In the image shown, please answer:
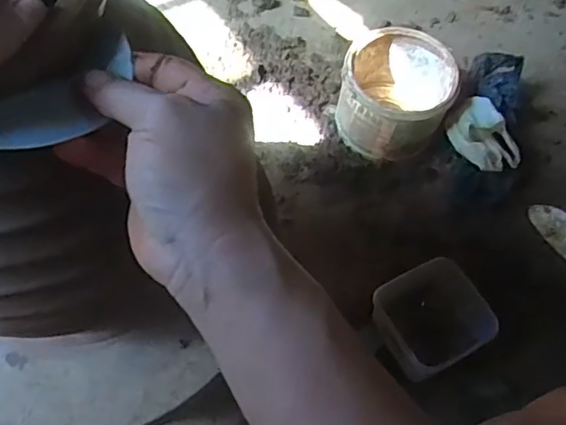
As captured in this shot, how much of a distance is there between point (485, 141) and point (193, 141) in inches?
28.26

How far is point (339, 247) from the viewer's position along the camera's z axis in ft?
2.927

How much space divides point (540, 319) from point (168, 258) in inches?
31.02

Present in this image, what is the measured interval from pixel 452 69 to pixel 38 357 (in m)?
0.733

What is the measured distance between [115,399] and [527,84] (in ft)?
3.023

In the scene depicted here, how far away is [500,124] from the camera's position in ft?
2.871

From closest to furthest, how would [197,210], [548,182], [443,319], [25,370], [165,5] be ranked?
[197,210] < [25,370] < [443,319] < [548,182] < [165,5]

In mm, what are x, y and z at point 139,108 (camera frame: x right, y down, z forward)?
(-69, -50, 277)

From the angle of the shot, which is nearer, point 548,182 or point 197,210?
point 197,210

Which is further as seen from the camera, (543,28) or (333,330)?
(543,28)

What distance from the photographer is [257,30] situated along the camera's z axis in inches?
42.73

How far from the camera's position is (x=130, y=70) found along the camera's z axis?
321 mm

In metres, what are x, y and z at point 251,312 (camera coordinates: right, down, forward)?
(-0.015, 0.047, 0.273)

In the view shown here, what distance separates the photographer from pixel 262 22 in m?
1.099

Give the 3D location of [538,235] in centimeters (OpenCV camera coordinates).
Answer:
(41.3, 3.7, 93.6)

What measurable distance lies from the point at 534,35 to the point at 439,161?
378 mm

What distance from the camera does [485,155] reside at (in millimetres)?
878

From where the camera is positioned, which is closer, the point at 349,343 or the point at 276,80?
the point at 349,343

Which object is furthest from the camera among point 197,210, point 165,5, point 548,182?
point 165,5

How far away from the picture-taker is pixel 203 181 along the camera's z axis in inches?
10.47

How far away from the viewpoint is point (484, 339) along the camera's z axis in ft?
2.481

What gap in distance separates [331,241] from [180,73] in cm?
61.1

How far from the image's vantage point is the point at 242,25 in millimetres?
1092
